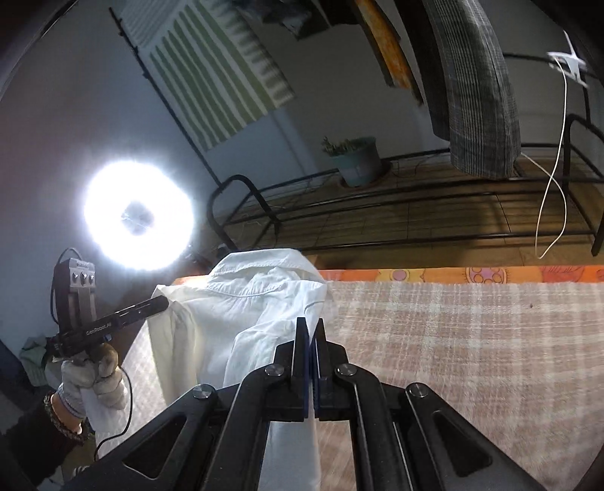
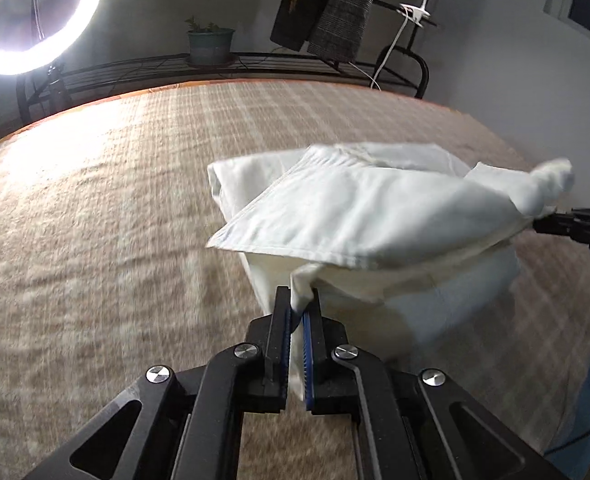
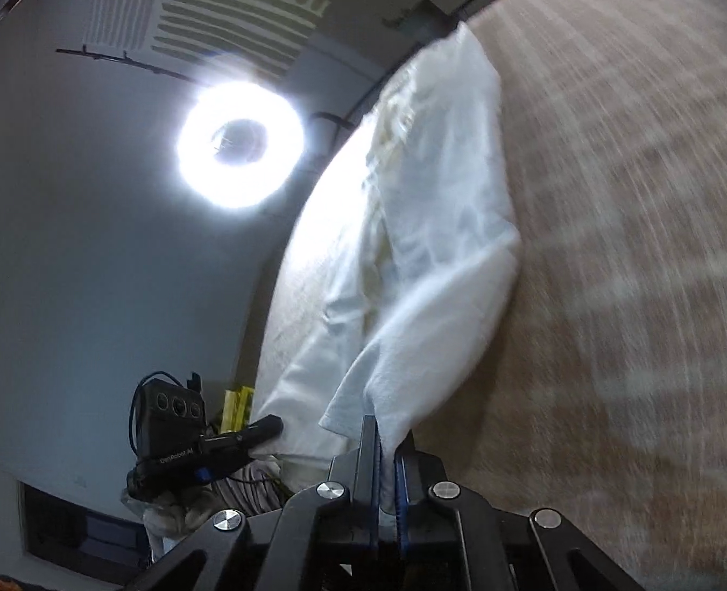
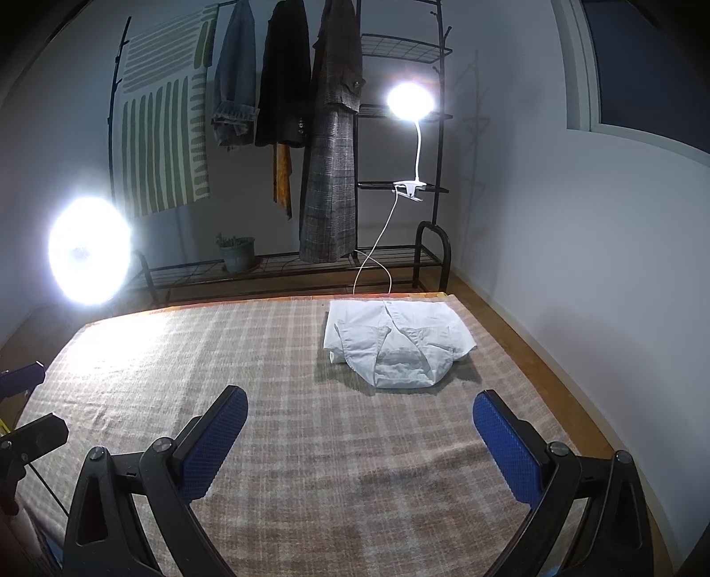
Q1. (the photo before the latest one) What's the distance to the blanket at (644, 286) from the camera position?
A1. 8.6 cm

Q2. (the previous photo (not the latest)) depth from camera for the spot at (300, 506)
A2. 6.5 cm

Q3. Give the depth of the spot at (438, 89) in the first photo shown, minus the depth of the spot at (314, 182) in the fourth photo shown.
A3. -41.9 cm

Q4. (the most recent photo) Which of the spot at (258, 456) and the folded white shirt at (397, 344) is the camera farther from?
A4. the folded white shirt at (397, 344)

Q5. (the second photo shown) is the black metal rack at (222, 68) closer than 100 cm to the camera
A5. yes

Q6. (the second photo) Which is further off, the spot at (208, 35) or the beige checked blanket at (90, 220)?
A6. the spot at (208, 35)

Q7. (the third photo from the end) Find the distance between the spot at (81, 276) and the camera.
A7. 16.8 cm

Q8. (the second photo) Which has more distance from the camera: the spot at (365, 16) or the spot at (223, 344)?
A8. the spot at (365, 16)

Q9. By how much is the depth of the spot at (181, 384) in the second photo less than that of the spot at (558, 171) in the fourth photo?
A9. 61.7 cm

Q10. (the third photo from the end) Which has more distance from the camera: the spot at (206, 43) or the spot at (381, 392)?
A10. the spot at (206, 43)

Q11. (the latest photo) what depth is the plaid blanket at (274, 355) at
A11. 44.4 cm

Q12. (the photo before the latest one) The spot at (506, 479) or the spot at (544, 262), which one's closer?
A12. the spot at (506, 479)

